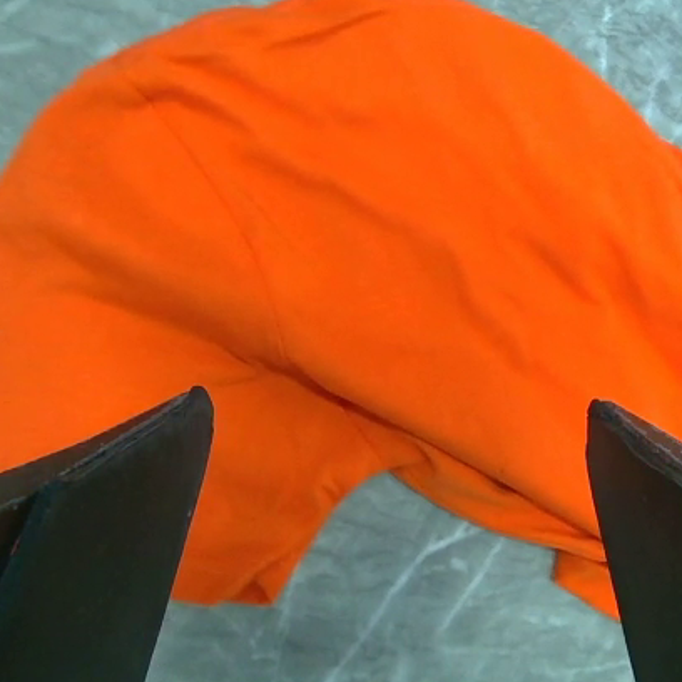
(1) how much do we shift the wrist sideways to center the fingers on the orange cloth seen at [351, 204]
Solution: 27 mm left
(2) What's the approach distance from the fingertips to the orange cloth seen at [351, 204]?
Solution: 144 mm
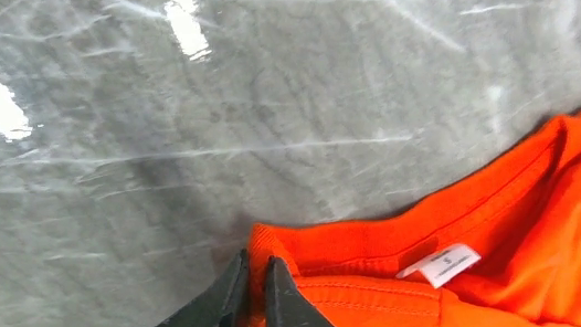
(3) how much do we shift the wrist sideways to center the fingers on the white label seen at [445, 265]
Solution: 83 mm right
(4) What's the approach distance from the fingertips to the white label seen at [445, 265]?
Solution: 28 mm
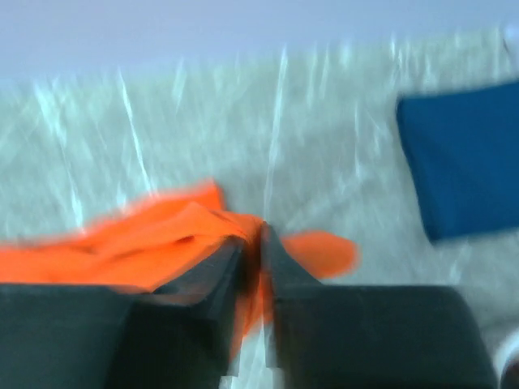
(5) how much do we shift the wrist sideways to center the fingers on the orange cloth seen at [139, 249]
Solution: 154 mm left
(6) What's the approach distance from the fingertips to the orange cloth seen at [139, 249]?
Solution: 118 mm
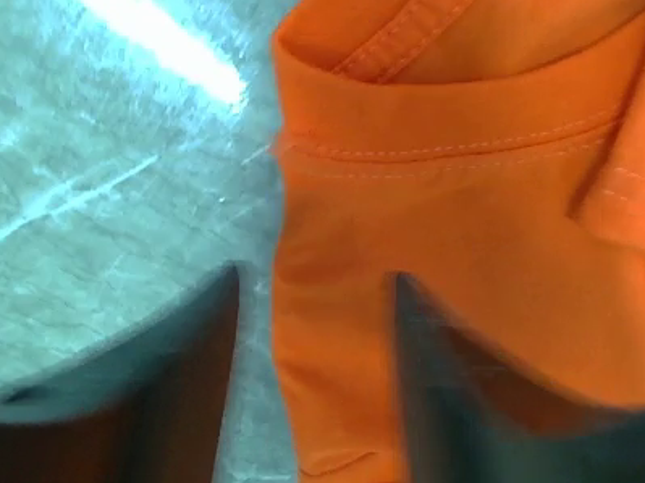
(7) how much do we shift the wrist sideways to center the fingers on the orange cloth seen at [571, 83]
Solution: 64 mm right
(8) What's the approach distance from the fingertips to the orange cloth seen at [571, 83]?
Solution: 46 mm
